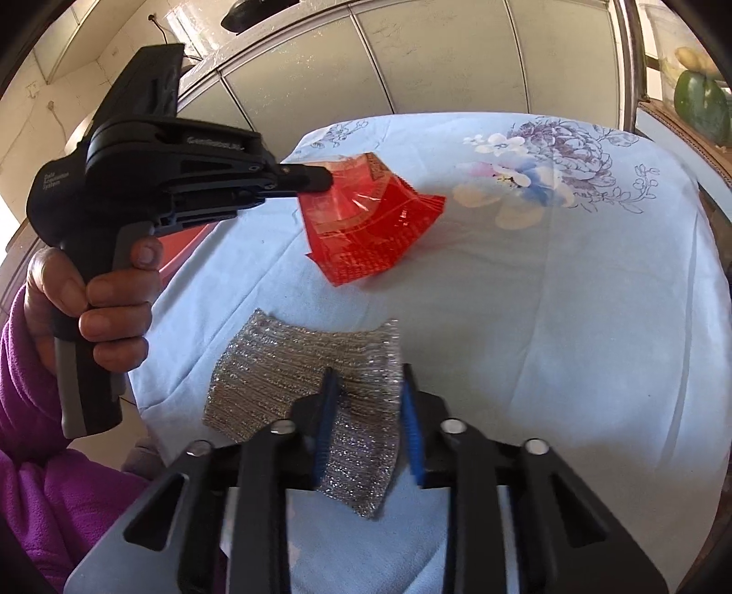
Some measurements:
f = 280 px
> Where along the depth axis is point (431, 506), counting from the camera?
The depth at point (431, 506) is 9.3 centimeters.
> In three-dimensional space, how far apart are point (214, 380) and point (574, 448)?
Between point (214, 380) and point (574, 448), the distance is 20.3 centimeters.
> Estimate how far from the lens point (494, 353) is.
Point (494, 353) lies at roughly 12.5 centimeters from the camera.
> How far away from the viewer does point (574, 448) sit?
In this image, the depth of point (574, 448) is roughly 8.4 centimeters.
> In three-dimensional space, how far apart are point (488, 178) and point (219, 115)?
Going straight from point (488, 178) to point (219, 115) covers 81.7 centimeters.
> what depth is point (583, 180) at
The camera sees point (583, 180) at a depth of 16.4 centimeters.
